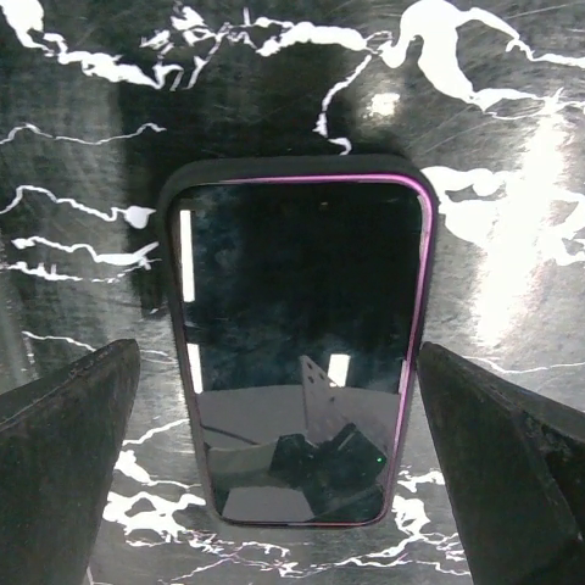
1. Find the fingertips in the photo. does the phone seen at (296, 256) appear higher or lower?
Higher.
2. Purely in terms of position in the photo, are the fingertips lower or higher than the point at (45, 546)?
Higher.
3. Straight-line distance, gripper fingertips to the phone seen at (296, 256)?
3.3 centimetres.
